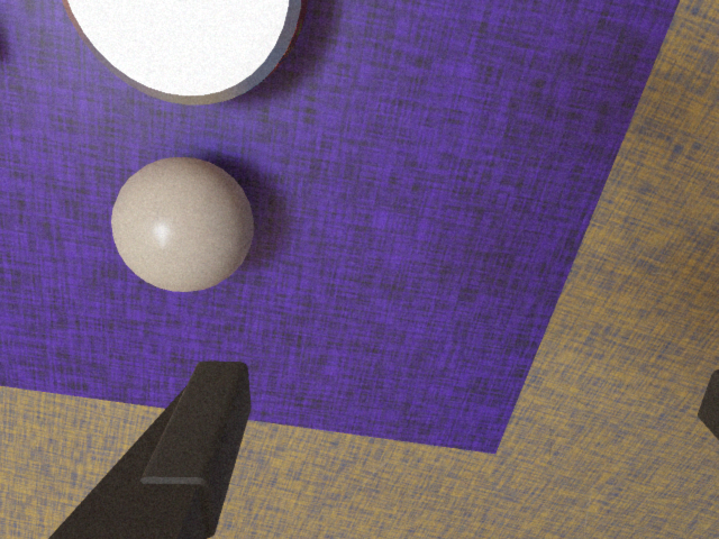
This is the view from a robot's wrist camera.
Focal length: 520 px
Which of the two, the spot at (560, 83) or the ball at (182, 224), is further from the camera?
The spot at (560, 83).
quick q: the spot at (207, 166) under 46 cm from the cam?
Yes.
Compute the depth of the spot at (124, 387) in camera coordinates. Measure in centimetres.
29.4 cm.
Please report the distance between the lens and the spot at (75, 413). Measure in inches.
11.9 in.
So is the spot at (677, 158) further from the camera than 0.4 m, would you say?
No.
